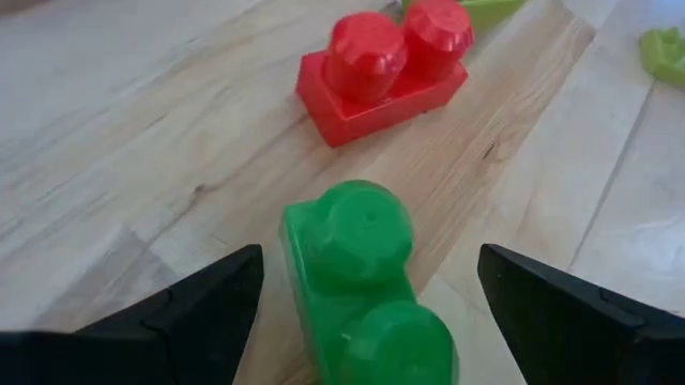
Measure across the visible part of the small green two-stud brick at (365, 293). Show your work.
True size ≈ 3.0 cm
Endpoints: (302, 316), (409, 279)
Apparent size = sqrt((409 - 302)^2 + (316 - 279)^2) = 113 px
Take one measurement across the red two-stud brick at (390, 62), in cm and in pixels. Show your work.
True size ≈ 6.5 cm
Endpoints: (302, 97), (471, 30)
Apparent size = sqrt((471 - 302)^2 + (97 - 30)^2) = 182 px
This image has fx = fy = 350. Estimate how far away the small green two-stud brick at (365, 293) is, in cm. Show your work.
Depth = focal length * true size / apparent size = 350 * 3.0 / 113 = 9.3 cm
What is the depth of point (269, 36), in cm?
14.5
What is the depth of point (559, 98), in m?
0.18
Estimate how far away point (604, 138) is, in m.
0.18
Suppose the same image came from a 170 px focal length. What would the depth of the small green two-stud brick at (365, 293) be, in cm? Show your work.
Depth = focal length * true size / apparent size = 170 * 3.0 / 113 = 4.5 cm
